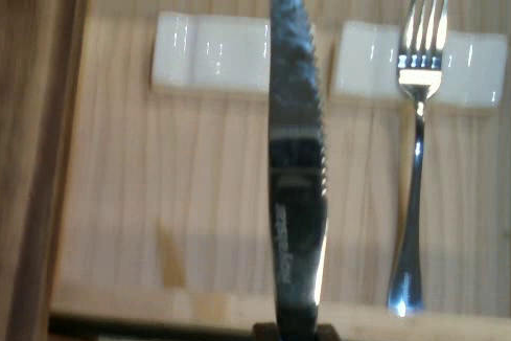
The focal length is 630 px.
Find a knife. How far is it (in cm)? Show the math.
Location: (298, 182)
Opposite edges: (268, 177), (325, 175)
Size in pixels = √((325 - 268)² + (177 - 175)²) = 57 px
True size ≈ 1.4 cm
Distance from the camera = focal length × true size / size in pixels = 630 × 1.4 / 57 = 15.5 cm
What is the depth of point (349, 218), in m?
0.415
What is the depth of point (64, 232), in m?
0.426
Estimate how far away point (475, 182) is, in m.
0.411
